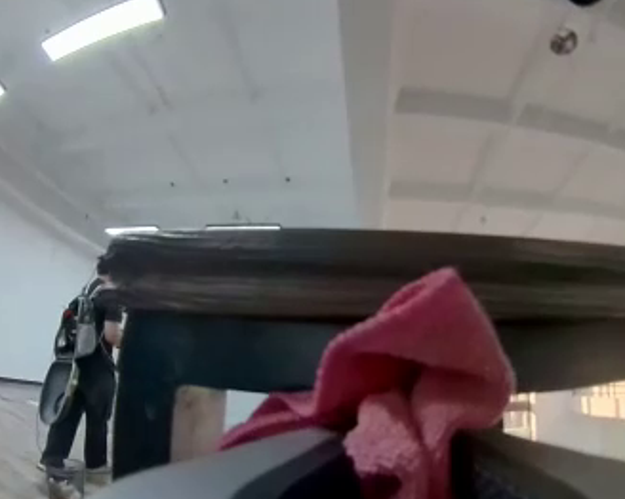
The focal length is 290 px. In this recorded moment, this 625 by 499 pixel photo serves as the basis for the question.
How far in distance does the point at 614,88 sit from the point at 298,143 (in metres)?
3.53

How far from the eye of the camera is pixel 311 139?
134.99 inches

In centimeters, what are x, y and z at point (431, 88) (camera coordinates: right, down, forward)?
(107.9, -161.7, 244.5)

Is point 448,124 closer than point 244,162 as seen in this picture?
Yes

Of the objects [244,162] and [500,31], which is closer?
[500,31]

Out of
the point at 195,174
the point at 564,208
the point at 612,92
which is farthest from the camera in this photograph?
the point at 195,174

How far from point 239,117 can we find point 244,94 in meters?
0.35

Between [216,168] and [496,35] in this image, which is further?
[216,168]

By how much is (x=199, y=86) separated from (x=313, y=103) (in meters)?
1.27

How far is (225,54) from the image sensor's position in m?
2.56

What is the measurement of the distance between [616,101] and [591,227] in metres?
2.33

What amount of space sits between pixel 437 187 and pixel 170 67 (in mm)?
3450

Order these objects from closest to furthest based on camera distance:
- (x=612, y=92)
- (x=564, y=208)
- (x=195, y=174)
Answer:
1. (x=612, y=92)
2. (x=564, y=208)
3. (x=195, y=174)

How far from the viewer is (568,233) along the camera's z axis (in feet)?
11.06

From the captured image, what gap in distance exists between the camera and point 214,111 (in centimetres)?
325.8

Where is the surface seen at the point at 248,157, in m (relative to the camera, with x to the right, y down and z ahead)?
(-0.884, -1.240, 3.898)

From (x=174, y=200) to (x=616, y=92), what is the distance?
6.19 m

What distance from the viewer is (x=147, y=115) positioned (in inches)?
133.96

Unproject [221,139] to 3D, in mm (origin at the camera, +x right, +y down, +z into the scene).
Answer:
(-1194, -1397, 3669)

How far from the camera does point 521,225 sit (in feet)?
11.89

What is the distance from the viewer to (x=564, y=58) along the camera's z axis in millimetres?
1610

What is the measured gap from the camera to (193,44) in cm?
249.2

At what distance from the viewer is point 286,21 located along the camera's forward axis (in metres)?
2.18
